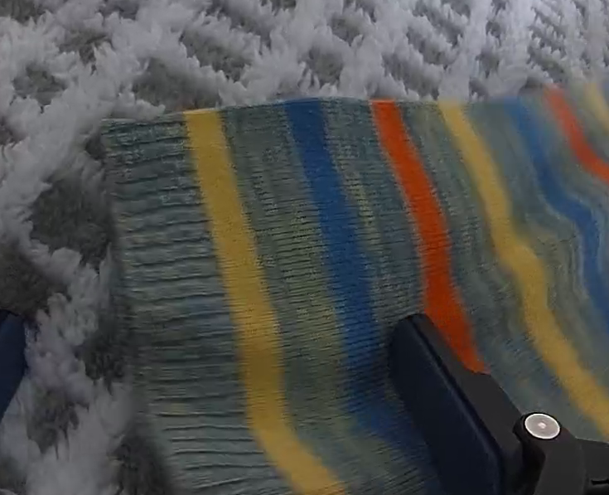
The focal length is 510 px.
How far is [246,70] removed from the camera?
13.9cm

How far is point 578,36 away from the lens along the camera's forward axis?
24.6 centimetres

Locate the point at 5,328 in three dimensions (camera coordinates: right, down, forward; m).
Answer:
(-0.054, 0.017, 0.083)

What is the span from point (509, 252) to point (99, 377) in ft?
0.367

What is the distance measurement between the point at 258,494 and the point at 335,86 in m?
0.113

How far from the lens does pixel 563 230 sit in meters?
0.155

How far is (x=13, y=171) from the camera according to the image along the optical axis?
0.100 meters

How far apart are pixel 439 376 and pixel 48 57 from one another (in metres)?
0.121

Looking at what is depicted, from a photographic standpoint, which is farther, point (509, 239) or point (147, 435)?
point (509, 239)

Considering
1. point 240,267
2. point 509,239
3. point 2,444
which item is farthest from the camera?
point 509,239

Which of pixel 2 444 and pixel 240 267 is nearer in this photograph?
pixel 2 444

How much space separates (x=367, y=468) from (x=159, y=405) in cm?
4.4

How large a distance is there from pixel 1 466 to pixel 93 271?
0.150 feet

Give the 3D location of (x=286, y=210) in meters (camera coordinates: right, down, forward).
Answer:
(-0.004, -0.008, 0.116)

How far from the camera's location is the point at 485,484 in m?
0.076

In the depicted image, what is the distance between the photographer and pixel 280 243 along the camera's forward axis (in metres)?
0.113

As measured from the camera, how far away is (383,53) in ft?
0.545

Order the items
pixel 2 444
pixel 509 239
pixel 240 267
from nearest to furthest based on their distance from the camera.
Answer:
pixel 2 444, pixel 240 267, pixel 509 239

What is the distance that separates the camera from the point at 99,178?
0.359ft

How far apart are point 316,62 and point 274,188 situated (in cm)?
5.5

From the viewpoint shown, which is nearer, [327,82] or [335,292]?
[335,292]

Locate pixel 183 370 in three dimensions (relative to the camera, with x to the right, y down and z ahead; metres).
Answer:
(-0.023, 0.025, 0.098)

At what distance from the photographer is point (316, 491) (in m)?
0.092
